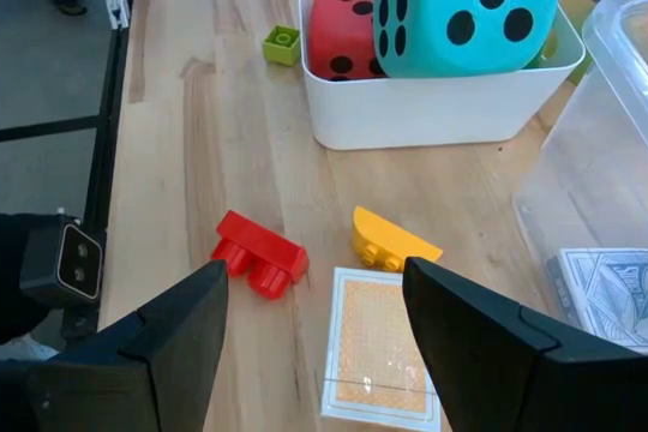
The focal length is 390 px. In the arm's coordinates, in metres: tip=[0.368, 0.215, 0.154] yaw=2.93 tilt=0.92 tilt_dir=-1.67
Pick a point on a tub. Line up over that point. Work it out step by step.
Tub: at (433, 114)
Going straight down, the gripper lands at: (340, 371)
Offset right in the image ≈ 0.081 m
Offset up in the image ≈ 0.175 m
Image right, in the arm's axes = (cos(yaw), sin(yaw)) = (cos(2.93), sin(2.93)) = (-0.978, 0.210)
Image up, in the arm's axes = (-sin(yaw), cos(yaw)) = (-0.210, -0.978)
Move = offset right · image right + offset up · image up = 0.081 · (-0.978, 0.210) + 0.175 · (-0.210, -0.978) = (-0.116, -0.154) m
Goal = tip + move = (0.368, 0.215) + (-0.116, -0.154) = (0.252, 0.061) m
Length of the move = √((-0.116)² + (-0.154)²) = 0.193 m
Lined up to begin with (within 0.02 m)? 0.193 ≥ 0.02, so no
